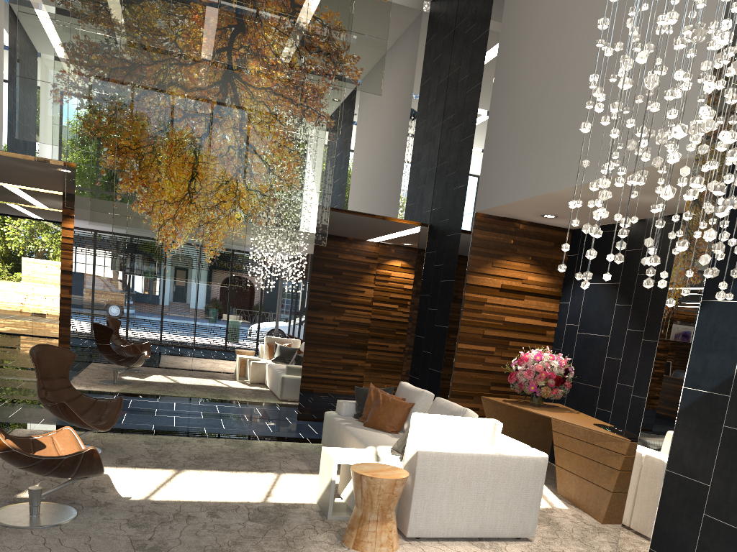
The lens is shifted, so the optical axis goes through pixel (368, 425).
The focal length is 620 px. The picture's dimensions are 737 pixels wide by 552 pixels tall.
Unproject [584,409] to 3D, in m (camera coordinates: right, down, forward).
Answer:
(2.44, -0.18, 7.03)

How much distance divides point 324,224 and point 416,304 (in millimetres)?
2045

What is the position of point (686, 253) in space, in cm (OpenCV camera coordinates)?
(209, -113, 408)

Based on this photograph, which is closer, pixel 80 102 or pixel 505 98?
pixel 80 102

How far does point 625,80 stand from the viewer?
2.40 metres

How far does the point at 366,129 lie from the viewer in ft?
25.8

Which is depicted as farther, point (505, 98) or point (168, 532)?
point (505, 98)

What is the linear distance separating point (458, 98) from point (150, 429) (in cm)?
546

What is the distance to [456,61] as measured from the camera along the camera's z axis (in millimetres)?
7793

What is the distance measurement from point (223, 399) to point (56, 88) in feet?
12.2

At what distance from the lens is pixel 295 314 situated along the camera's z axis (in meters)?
8.06

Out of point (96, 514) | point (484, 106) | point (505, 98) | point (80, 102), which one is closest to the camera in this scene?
point (96, 514)

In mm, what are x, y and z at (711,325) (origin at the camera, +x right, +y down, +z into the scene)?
(2133, -616, 3860)

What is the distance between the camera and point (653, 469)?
424 centimetres

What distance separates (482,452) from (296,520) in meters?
1.41

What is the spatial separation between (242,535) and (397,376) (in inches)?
314

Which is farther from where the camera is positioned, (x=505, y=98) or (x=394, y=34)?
(x=394, y=34)

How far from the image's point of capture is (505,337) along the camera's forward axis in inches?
295

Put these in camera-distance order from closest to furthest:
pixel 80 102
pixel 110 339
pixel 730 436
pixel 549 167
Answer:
pixel 730 436 < pixel 549 167 < pixel 80 102 < pixel 110 339

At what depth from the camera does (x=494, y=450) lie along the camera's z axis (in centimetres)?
440

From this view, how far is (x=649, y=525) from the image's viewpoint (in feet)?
14.0

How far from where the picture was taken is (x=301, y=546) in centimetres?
401

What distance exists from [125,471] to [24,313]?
1232 centimetres
